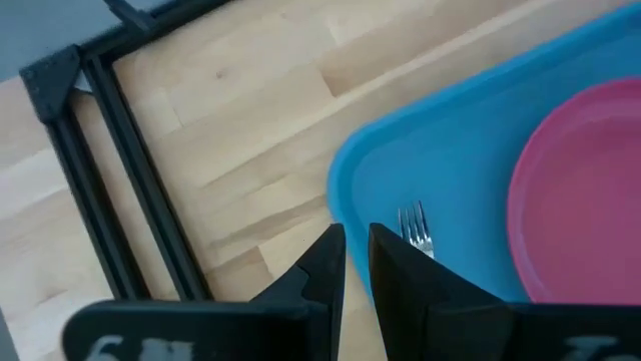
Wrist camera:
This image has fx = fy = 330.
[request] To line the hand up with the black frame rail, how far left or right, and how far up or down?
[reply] 282 millimeters to the left; 48 millimeters up
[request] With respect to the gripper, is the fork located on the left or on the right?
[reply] right
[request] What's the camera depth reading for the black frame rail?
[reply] 319 millimeters
